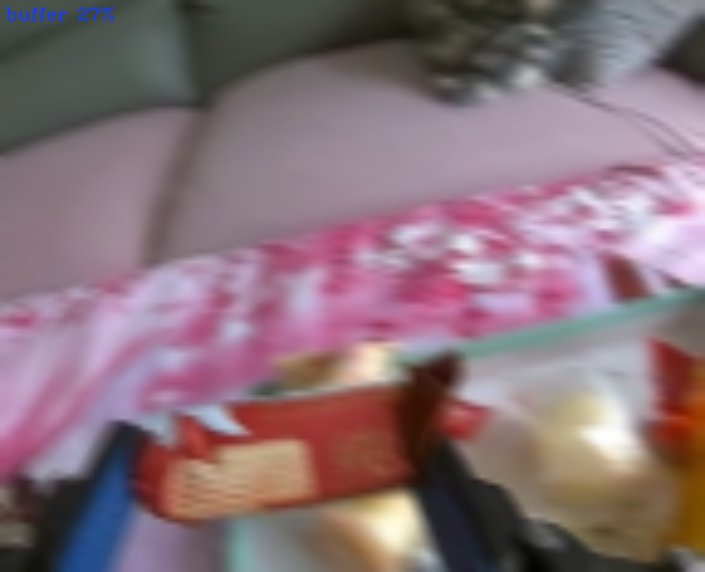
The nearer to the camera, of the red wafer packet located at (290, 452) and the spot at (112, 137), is the red wafer packet located at (290, 452).
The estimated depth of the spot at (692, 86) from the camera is 21.5 inches.
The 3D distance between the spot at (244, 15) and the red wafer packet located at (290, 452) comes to 36.8 inches.
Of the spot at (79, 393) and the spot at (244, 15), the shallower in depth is the spot at (79, 393).
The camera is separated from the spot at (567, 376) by 11.0 inches.
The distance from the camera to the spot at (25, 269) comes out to 20.1 inches.
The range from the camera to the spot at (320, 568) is 8.7 inches.
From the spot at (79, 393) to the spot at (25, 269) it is 10.6 inches.
